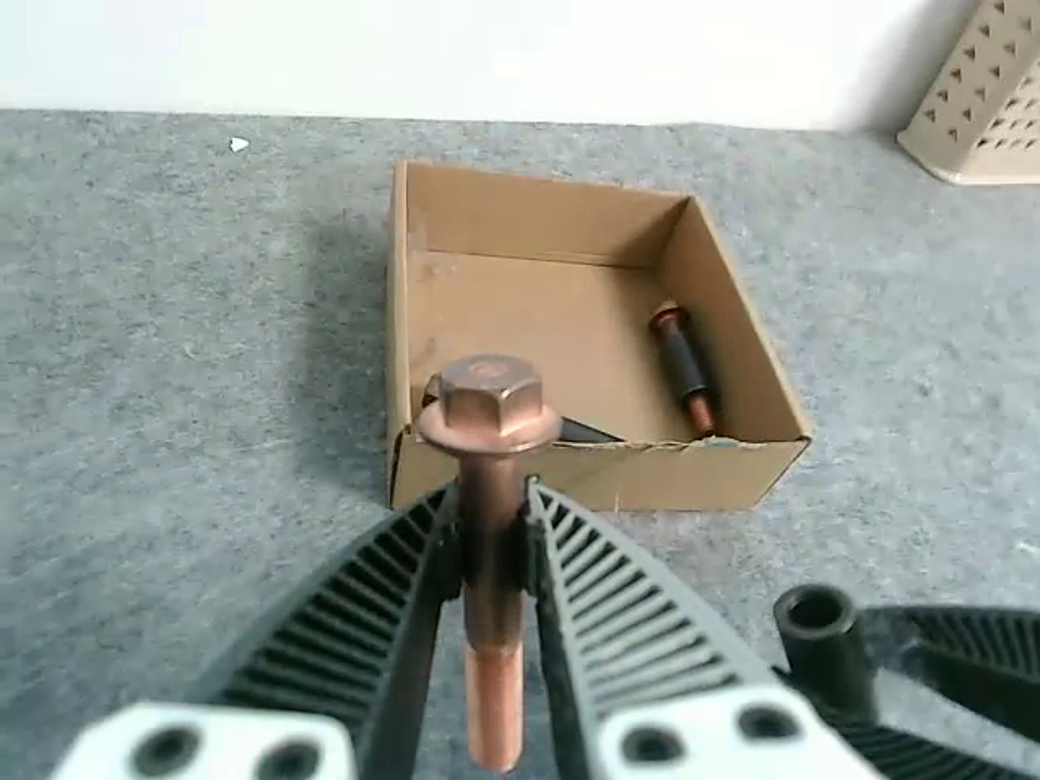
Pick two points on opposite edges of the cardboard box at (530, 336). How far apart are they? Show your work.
Actual span ≈ 15.5 cm
Opposite edges: (388, 334), (765, 340)
Span in the image = √((765 − 388)² + (340 − 334)²) = 377 px
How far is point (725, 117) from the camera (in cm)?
53.9
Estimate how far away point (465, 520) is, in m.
0.121
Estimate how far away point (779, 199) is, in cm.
49.6
